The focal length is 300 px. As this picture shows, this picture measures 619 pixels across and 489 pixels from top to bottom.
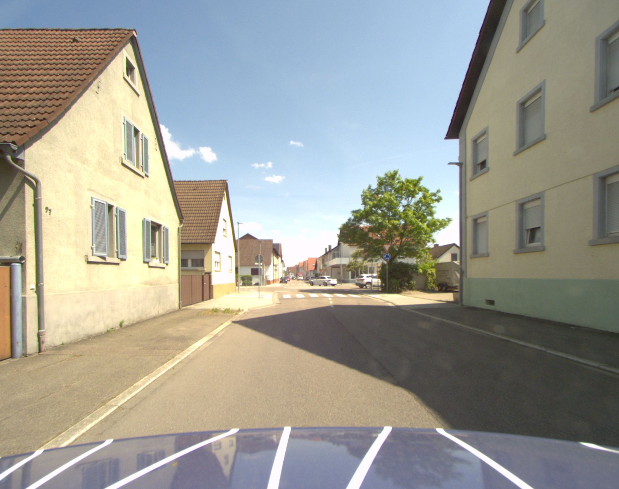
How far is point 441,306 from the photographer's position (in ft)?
47.9

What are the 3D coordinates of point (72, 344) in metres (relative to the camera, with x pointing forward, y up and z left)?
(6.15, -2.27, 5.42)

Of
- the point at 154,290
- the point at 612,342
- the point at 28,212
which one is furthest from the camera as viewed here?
the point at 154,290

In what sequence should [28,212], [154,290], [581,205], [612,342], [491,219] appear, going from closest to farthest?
[28,212], [612,342], [581,205], [154,290], [491,219]

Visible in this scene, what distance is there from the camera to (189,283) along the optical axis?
14370 mm

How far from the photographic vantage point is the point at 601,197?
8.00 metres

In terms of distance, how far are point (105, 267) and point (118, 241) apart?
945 millimetres

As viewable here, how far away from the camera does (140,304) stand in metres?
9.16

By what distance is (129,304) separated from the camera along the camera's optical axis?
8.55m

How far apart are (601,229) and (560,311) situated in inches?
94.1

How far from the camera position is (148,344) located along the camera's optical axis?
268 inches

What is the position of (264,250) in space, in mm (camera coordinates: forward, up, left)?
(52500, -1298, 8342)

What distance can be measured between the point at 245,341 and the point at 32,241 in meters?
4.85

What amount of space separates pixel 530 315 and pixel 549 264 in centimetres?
178

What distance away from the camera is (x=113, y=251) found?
8.03 m

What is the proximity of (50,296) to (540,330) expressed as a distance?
1199 centimetres

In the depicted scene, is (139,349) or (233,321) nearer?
(139,349)

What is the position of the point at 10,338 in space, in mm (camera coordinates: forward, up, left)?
(4768, -1674, 5388)

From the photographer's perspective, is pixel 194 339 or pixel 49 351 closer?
pixel 49 351

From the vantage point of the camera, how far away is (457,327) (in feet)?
30.6

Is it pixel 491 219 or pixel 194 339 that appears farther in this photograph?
pixel 491 219

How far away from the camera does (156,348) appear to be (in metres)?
6.46

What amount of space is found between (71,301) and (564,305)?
41.6 feet
